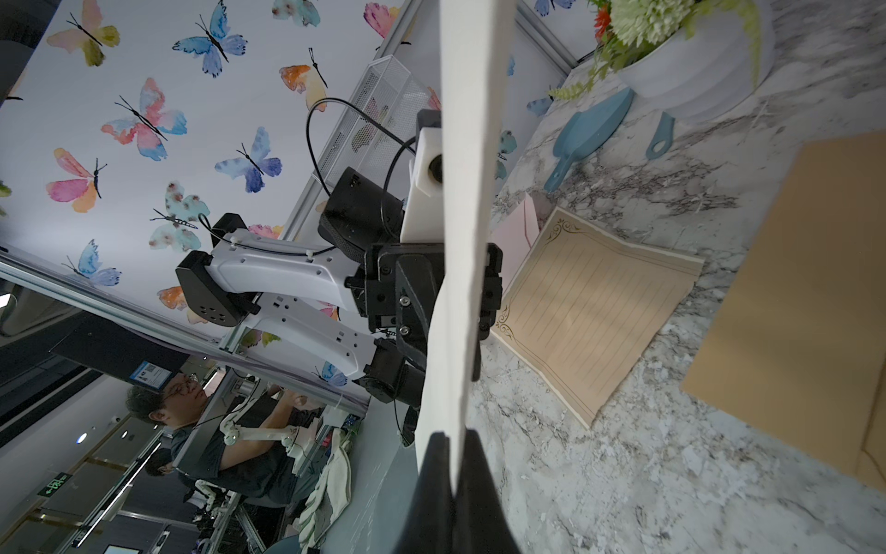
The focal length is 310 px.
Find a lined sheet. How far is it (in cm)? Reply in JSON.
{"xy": [595, 293], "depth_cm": 37.6}
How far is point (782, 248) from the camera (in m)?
0.24
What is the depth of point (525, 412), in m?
0.39
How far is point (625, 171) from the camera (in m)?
0.43
